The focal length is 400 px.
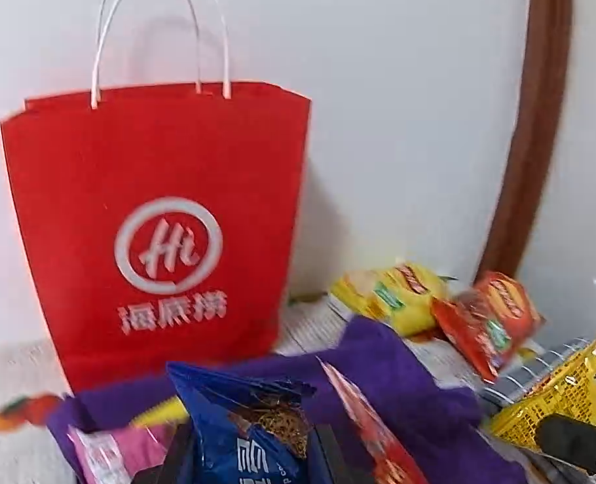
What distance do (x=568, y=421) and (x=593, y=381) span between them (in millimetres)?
23

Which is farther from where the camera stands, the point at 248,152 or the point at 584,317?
the point at 584,317

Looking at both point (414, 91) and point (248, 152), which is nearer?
point (248, 152)

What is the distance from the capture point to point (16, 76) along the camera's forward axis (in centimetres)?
28.9

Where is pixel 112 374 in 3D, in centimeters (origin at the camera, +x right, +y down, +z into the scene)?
(-17.6, 12.2, 33.8)

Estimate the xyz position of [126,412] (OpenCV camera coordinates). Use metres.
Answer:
(-0.147, 0.143, 0.299)

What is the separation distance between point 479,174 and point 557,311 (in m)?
0.28

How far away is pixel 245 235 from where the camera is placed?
33.4 centimetres

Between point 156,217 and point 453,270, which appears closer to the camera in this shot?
point 156,217

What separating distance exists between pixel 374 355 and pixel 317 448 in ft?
1.05

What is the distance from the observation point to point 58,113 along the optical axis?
0.22 m

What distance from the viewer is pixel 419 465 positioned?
0.987 ft

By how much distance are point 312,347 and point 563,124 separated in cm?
56.7

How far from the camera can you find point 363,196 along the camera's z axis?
1.765ft

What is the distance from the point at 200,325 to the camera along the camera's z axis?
14.06 inches

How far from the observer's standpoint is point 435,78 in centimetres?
50.7

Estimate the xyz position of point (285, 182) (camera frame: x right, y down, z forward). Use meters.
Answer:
(-0.010, -0.049, 0.329)

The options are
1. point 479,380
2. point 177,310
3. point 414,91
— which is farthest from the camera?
point 414,91

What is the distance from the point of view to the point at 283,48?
1.324ft

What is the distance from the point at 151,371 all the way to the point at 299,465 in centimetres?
29.8

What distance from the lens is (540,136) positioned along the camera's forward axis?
1.926 ft

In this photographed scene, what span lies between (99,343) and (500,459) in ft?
1.21

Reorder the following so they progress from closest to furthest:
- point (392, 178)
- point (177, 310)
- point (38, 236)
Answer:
point (38, 236) → point (177, 310) → point (392, 178)
